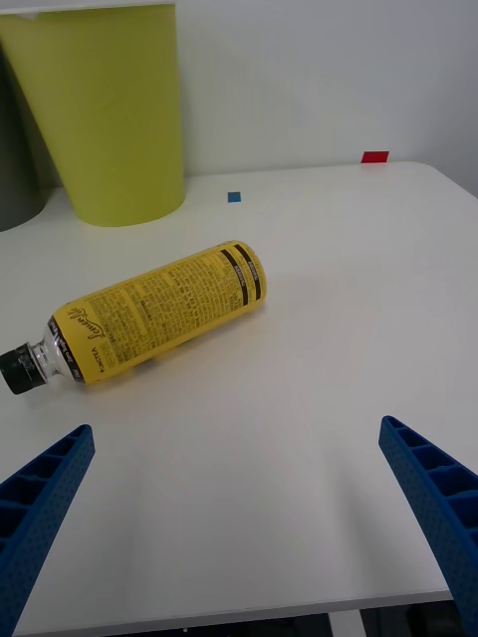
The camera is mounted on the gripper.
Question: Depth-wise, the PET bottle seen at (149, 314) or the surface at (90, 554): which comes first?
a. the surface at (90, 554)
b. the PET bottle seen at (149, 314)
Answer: a

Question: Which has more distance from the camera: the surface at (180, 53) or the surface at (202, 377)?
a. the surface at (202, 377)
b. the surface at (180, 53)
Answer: b

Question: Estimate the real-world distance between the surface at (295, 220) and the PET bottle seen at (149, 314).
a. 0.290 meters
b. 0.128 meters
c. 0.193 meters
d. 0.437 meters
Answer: a

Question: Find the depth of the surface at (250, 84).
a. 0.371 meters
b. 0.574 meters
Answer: b

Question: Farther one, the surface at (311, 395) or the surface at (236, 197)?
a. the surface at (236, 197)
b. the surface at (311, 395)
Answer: a

